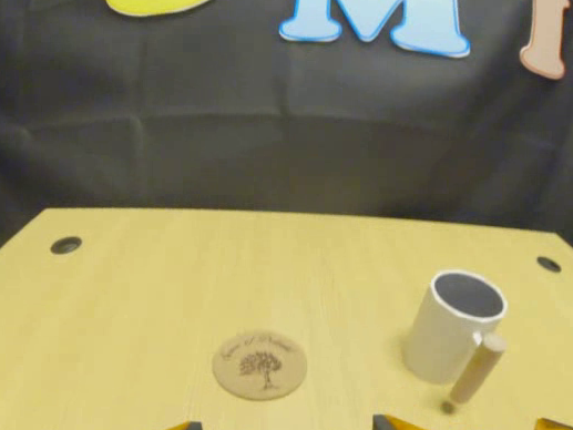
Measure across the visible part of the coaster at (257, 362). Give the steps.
Actual span ≈ 9.4 cm
Edges: (212, 365), (306, 365)
Apparent span = 306 - 212 = 94 px
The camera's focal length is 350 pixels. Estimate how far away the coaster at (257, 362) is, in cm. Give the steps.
Distance = focal length · actual span / apparent span = 350 · 9.4 / 94 = 35.0 cm
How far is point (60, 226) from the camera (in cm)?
58.2
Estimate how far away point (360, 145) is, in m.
0.647
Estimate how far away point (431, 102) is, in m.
0.581
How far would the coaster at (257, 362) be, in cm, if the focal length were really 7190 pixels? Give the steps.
Distance = focal length · actual span / apparent span = 7190 · 9.4 / 94 = 719.0 cm
